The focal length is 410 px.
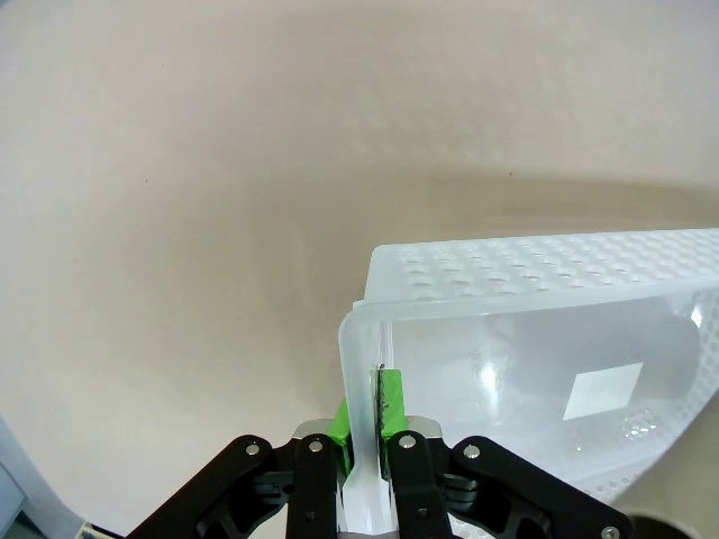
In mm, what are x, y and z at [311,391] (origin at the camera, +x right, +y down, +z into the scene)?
(-28, 70, 238)

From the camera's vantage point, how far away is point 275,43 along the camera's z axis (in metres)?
0.160

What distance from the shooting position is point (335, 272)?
0.204 meters

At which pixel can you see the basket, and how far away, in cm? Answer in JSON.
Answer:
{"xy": [528, 271], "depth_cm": 12.6}

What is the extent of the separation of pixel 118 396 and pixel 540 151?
1.060ft

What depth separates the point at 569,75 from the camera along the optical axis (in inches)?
5.99

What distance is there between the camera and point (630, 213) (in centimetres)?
17.4

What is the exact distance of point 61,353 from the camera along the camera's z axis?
0.257 m

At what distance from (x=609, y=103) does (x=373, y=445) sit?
179 millimetres

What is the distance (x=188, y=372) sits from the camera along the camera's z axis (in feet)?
0.800

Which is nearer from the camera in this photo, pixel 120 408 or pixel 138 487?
pixel 120 408

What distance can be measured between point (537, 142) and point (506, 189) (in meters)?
0.027

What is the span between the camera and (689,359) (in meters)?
0.202

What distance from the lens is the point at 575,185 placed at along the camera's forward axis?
0.173 meters

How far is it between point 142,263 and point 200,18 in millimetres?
138

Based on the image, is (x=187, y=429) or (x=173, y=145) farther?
(x=187, y=429)

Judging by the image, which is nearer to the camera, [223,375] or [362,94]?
[362,94]

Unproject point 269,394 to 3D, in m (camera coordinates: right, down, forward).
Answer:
(-0.056, 0.074, 0.243)
